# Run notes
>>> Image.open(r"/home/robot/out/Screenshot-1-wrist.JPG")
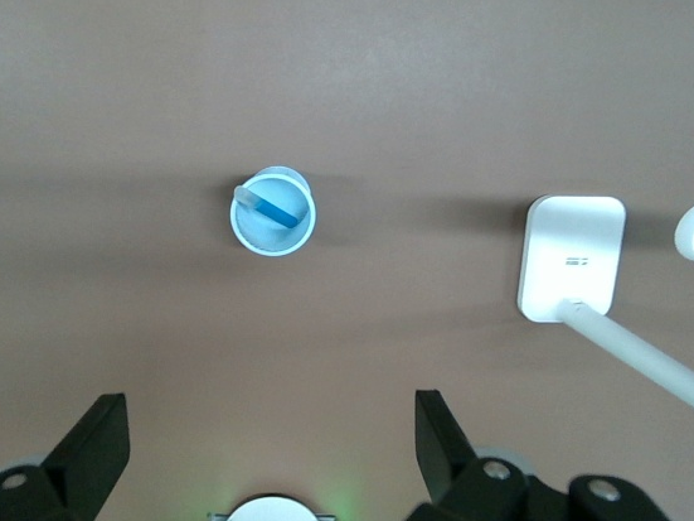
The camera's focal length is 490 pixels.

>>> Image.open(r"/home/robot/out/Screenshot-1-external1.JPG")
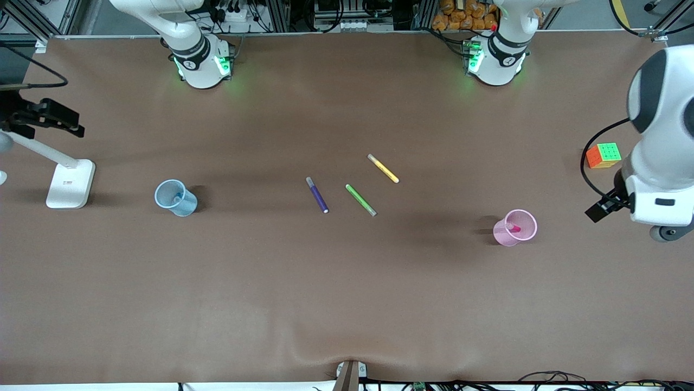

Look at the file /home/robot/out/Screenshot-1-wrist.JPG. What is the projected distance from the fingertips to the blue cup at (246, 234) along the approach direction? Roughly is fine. 382 mm
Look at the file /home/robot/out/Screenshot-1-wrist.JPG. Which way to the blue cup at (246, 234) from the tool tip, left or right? left
